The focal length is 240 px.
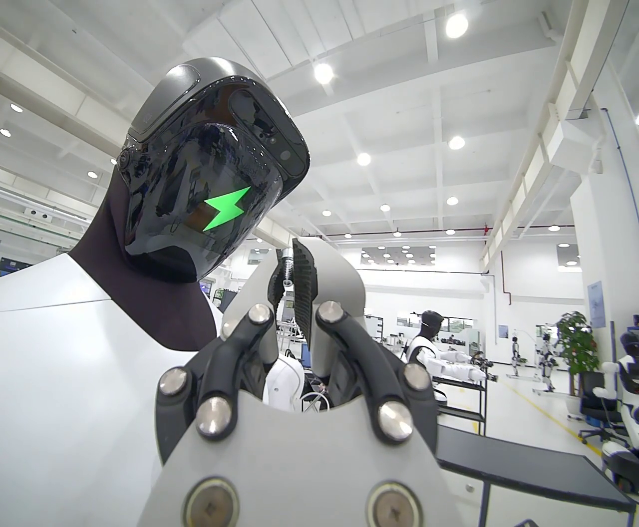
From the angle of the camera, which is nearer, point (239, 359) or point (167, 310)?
point (239, 359)

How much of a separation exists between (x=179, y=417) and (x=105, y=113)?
5.90 m

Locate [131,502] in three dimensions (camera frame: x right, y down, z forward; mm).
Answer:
(-102, 144, 126)

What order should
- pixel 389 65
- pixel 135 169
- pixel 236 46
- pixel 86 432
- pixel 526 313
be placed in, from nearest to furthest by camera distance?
pixel 86 432 < pixel 135 169 < pixel 236 46 < pixel 389 65 < pixel 526 313

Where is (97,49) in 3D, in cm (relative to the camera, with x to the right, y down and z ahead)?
(-300.1, -293.7, 314.7)

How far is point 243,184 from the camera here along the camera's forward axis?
256mm

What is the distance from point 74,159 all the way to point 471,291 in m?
10.03

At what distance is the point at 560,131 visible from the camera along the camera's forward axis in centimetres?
299.8

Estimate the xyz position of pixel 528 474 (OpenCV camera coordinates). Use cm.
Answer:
(67.1, 66.8, 63.5)

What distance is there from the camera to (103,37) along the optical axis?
3.00 m

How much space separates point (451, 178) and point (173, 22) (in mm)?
5576

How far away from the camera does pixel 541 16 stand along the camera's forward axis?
2.49 m

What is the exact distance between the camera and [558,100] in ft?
10.14

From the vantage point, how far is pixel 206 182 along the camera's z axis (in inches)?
9.27

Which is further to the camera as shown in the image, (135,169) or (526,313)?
(526,313)

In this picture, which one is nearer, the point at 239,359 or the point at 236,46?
the point at 239,359

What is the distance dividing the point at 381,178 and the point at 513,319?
492.1cm

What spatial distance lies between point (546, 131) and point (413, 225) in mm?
4129

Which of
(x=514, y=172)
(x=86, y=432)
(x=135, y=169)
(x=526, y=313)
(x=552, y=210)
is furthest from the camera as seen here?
(x=526, y=313)

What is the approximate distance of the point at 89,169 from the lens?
4.94m

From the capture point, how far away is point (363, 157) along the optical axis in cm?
495.8

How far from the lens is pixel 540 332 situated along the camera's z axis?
533.7 cm

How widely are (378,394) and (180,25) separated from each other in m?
4.41
